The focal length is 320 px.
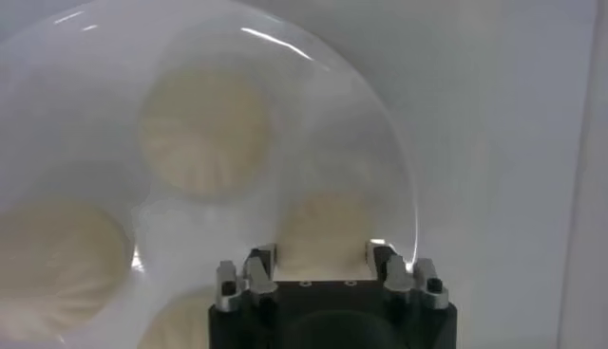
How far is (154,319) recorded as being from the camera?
0.784 feet

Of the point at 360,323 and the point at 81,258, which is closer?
the point at 360,323

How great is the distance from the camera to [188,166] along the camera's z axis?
23.9cm

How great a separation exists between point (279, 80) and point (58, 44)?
13.8 cm

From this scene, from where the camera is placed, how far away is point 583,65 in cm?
29.7

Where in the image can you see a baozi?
[328,228]

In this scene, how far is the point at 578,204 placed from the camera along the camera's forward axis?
0.307m

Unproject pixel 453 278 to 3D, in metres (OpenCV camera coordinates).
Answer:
(0.132, 0.090, 0.283)

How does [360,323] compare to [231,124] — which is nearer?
[360,323]

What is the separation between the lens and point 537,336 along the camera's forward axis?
31.3 centimetres

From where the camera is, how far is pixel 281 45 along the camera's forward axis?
0.218 meters

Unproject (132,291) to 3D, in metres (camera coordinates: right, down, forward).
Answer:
(-0.135, 0.088, 0.241)

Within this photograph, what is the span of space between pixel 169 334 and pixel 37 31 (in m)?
0.225

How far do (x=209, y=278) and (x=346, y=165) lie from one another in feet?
0.457

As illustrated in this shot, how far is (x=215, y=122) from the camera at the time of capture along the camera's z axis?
0.781ft

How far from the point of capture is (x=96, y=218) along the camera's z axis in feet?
0.760

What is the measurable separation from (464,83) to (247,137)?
190 mm
